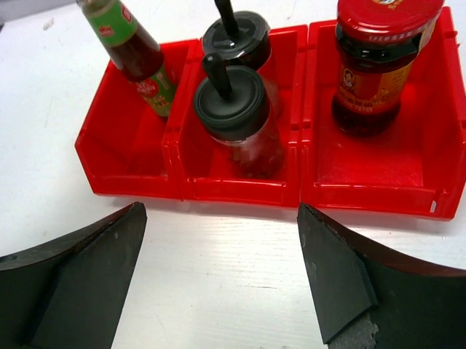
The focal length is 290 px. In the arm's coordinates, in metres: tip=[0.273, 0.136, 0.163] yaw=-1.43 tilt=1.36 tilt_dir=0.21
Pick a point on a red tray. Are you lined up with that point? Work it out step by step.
Red tray: at (408, 170)
Spot straight below the gripper: (272, 261)
Offset right in the image ~ 0.136 m
Offset up in the image ~ 0.079 m
Image right, in the arm's axes = (cos(yaw), sin(yaw)) = (cos(-1.43), sin(-1.43)) = (0.140, -0.990)
Image up, in the arm's axes = (-sin(yaw), cos(yaw)) = (0.990, 0.140)
Move = offset right * image right + offset up * image up = 0.136 * (0.140, -0.990) + 0.079 * (0.990, 0.140) = (0.097, -0.124) m
New position = tip + move = (0.273, 0.136) + (0.097, -0.124) = (0.370, 0.012) m
Length of the move = sqrt(0.097**2 + (-0.124)**2) = 0.157 m
Lined up (within 0.02 m)? 0.157 >= 0.02, so no
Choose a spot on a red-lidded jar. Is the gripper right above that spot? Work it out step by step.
Red-lidded jar: at (382, 34)
Spot straight below the gripper: (272, 261)
Offset right in the image ~ 0.105 m
Offset up in the image ~ 0.117 m
Image right, in the arm's axes = (cos(yaw), sin(yaw)) = (cos(-1.43), sin(-1.43)) = (0.140, -0.990)
Image up, in the arm's axes = (-sin(yaw), cos(yaw)) = (0.990, 0.140)
Move = offset right * image right + offset up * image up = 0.105 * (0.140, -0.990) + 0.117 * (0.990, 0.140) = (0.131, -0.088) m
New position = tip + move = (0.273, 0.136) + (0.131, -0.088) = (0.404, 0.048) m
Length of the move = sqrt(0.131**2 + (-0.088)**2) = 0.158 m
Lined up (within 0.02 m)? 0.158 >= 0.02, so no
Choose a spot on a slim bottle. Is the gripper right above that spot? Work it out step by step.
Slim bottle: at (135, 52)
Spot straight below the gripper: (272, 261)
Offset right in the image ~ -0.108 m
Offset up in the image ~ 0.191 m
Image right, in the arm's axes = (cos(yaw), sin(yaw)) = (cos(-1.43), sin(-1.43)) = (0.140, -0.990)
Image up, in the arm's axes = (-sin(yaw), cos(yaw)) = (0.990, 0.140)
Move = offset right * image right + offset up * image up = -0.108 * (0.140, -0.990) + 0.191 * (0.990, 0.140) = (0.174, 0.134) m
New position = tip + move = (0.273, 0.136) + (0.174, 0.134) = (0.447, 0.270) m
Length of the move = sqrt(0.174**2 + 0.134**2) = 0.220 m
Lined up (within 0.02 m)? 0.220 >= 0.02, so no
